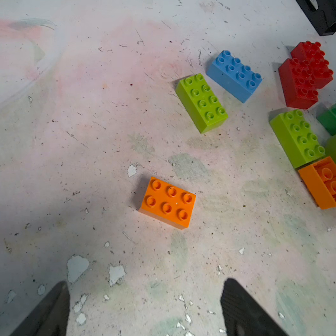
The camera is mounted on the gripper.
Query: How long does the lone orange brick at pixel 168,201 measure from end to end? Reply in plain English.
Result: Measured end to end, the lone orange brick at pixel 168,201 is approximately 4.7 centimeters.
Query: How much distance separates the camera from the lone orange brick at pixel 168,201? Reply in plain English.
Result: In this image, the depth of the lone orange brick at pixel 168,201 is roughly 20.2 centimeters.
